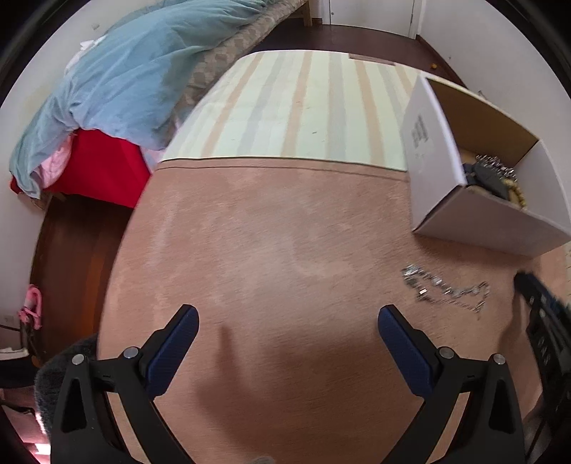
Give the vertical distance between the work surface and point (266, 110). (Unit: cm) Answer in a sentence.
It's 0.0 centimeters up.

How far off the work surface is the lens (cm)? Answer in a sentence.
It's 14.8 centimeters up.

